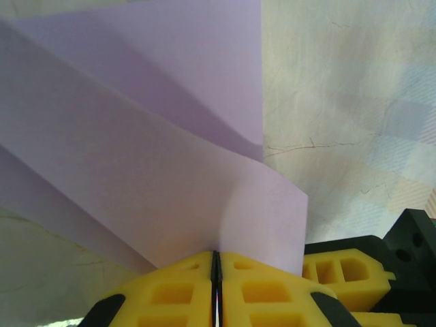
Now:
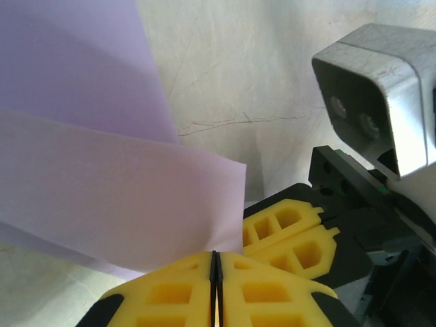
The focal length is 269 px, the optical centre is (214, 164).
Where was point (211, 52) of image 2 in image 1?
[294, 79]
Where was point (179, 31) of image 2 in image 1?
[272, 59]
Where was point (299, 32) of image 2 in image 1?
[368, 61]
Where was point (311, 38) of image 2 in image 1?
[377, 67]
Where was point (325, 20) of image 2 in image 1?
[392, 49]
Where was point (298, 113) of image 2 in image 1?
[353, 140]
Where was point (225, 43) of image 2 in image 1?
[307, 72]
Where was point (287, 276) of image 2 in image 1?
on the gripper
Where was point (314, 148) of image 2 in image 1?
moved
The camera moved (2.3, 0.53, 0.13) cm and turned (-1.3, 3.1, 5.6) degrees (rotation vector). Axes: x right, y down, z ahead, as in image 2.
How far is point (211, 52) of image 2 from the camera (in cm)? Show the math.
Match in image 1: (294, 79)
Lens distortion: small
Without the rotation = (294, 79) rotated by (1.3, -3.1, -5.6) degrees = (270, 67)
Parallax in x = 270 - 211 = 59 px
Pixels from centre = 270 - 214 = 56 px
Depth = (focal length * move right - pixels from centre * move ahead) / parallax = (269 * 2.3 - 56 * 0.13) / 59 = (618.7 - 7.28) / 59 = 611.42 / 59 = 10.4 cm
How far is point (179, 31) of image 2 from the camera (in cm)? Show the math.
Match in image 1: (272, 59)
Lens distortion: small
Without the rotation = (272, 59) rotated by (1.3, -3.1, -5.6) degrees = (247, 48)
Parallax in x = 247 - 179 = 68 px
Pixels from centre = 247 - 214 = 33 px
Depth = (focal length * move right - pixels from centre * move ahead) / parallax = (269 * 2.3 - 33 * 0.13) / 68 = (618.7 - 4.29) / 68 = 614.41 / 68 = 9.0 cm
